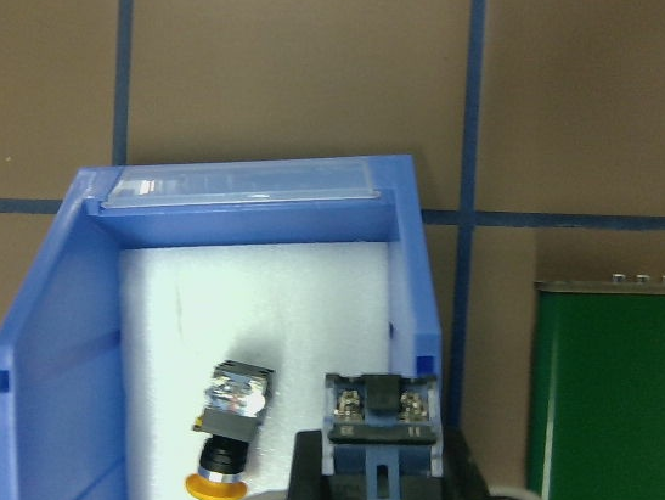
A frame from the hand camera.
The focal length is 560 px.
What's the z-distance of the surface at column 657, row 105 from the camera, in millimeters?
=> 384
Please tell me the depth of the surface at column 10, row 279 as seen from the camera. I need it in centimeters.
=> 39.2
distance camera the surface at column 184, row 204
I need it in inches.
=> 12.8
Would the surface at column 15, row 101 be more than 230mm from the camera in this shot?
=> yep
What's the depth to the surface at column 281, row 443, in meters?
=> 0.360
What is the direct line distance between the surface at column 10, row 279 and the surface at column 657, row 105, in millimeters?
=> 460
